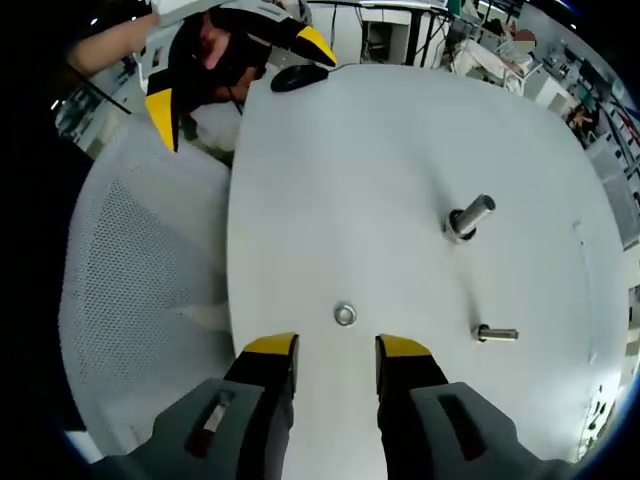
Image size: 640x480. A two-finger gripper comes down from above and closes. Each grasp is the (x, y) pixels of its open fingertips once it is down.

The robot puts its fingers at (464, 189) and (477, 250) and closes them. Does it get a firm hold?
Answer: Yes

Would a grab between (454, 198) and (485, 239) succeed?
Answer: Yes

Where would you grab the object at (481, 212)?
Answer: [[461, 202], [480, 233]]

